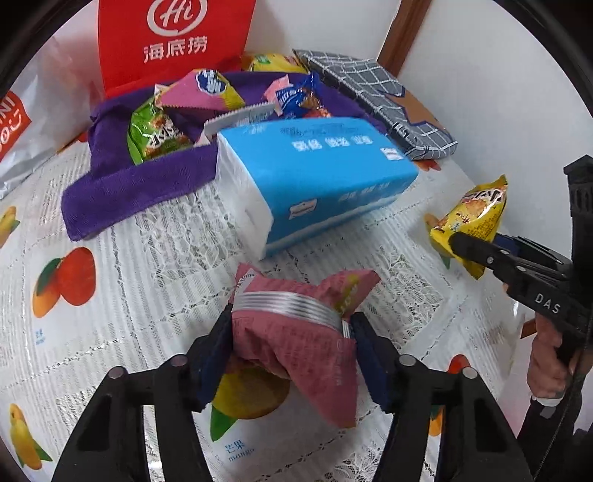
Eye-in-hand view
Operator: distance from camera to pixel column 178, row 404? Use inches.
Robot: about 2.0 in
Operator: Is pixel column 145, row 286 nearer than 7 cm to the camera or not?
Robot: no
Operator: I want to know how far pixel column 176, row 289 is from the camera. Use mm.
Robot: about 136 mm
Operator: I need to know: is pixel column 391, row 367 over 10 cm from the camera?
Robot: no
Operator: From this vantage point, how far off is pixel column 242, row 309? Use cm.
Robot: about 10.3 cm
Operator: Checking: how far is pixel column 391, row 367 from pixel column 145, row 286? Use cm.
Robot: about 15.0 cm
